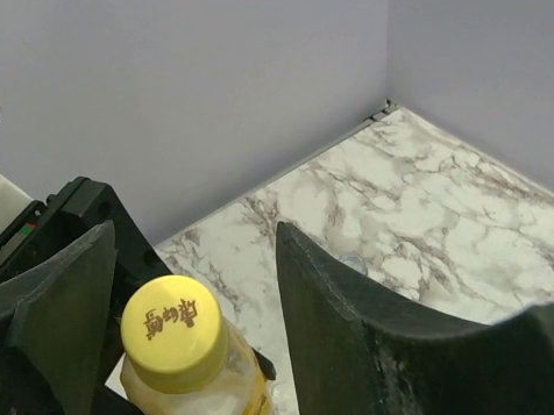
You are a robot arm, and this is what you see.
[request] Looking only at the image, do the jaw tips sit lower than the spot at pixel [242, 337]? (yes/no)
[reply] No
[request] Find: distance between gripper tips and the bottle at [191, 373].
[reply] approx 4.5cm
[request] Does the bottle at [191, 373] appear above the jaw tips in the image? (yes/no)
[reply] No
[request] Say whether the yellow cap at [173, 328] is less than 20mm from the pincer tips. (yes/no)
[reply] No
